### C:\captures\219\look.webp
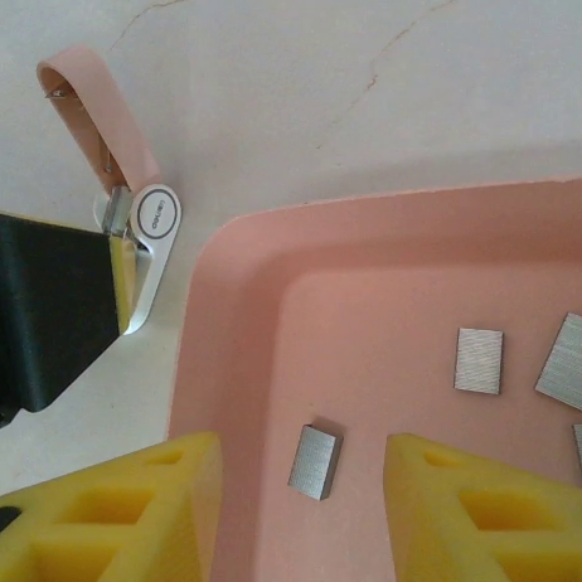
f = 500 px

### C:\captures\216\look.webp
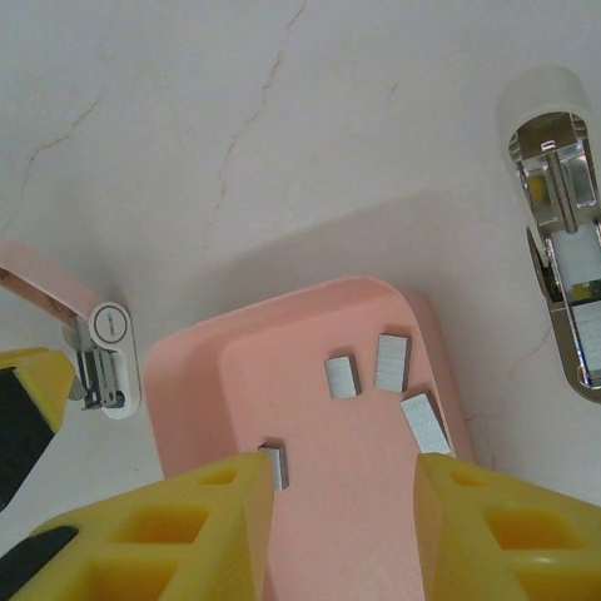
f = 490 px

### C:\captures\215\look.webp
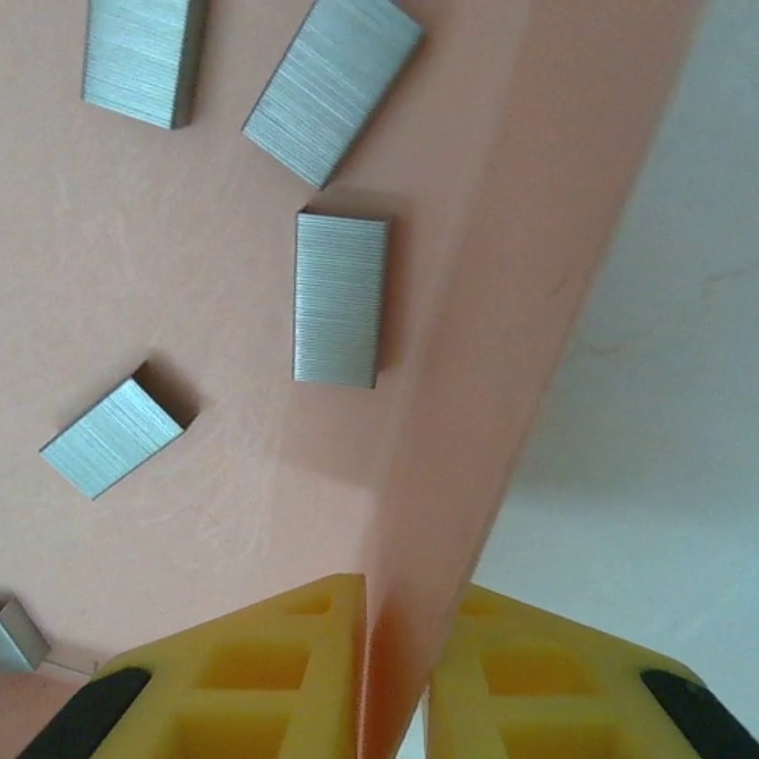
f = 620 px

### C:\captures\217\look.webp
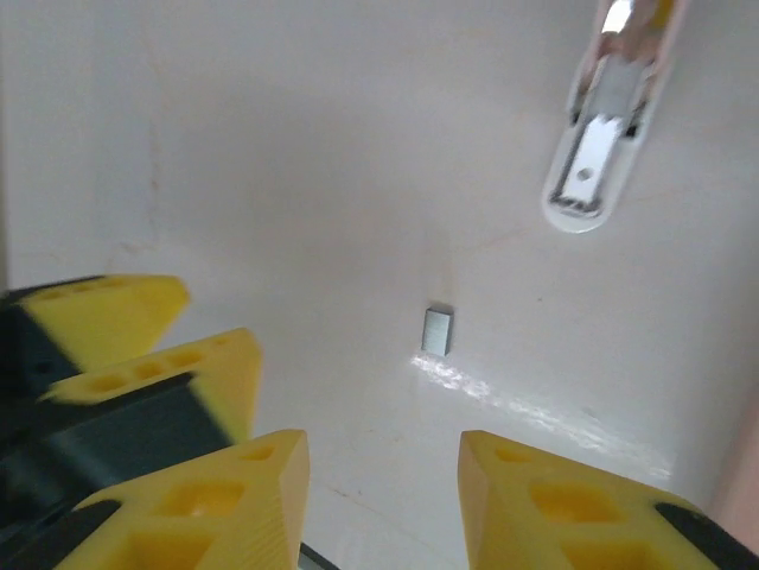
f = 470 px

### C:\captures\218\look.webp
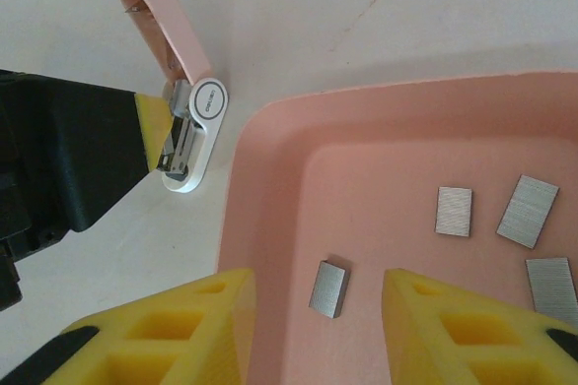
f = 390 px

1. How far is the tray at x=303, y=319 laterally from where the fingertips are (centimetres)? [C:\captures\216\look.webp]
left: 1.8 cm
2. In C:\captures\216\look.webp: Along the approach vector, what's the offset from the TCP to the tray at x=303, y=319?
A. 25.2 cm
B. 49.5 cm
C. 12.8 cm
C
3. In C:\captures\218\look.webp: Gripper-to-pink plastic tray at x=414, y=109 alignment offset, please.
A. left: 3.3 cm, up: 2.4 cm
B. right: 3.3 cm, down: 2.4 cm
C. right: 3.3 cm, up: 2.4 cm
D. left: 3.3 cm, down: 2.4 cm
C
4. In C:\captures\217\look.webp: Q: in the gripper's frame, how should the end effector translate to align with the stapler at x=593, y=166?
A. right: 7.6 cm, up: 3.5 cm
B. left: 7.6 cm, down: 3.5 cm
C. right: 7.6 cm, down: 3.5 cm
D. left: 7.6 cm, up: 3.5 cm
A
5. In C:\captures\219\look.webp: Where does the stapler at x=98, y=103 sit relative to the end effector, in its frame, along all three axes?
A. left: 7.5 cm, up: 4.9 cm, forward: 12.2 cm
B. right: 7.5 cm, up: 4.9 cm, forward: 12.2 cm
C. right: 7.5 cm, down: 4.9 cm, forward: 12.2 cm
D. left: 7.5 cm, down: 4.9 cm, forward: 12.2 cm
A
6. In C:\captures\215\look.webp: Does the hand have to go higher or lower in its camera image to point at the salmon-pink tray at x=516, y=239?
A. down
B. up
B
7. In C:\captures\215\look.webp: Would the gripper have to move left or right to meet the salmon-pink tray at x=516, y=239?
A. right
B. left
A
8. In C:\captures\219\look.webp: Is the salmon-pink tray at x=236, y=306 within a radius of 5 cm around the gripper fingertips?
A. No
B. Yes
A
